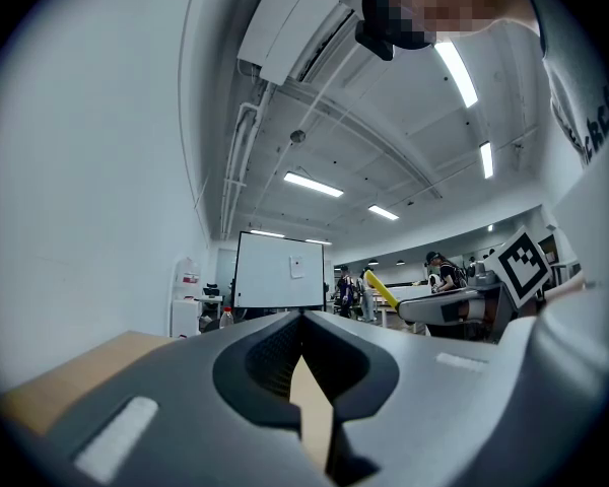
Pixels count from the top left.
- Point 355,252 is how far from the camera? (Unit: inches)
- 210.2 in.
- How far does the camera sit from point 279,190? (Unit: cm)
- 384.2 cm.
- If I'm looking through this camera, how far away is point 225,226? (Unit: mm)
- 3836 mm.
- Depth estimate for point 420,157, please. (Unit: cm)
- 239.9 cm.
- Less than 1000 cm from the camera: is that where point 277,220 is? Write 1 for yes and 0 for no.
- 1
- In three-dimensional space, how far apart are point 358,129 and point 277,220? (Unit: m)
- 4.020 m.
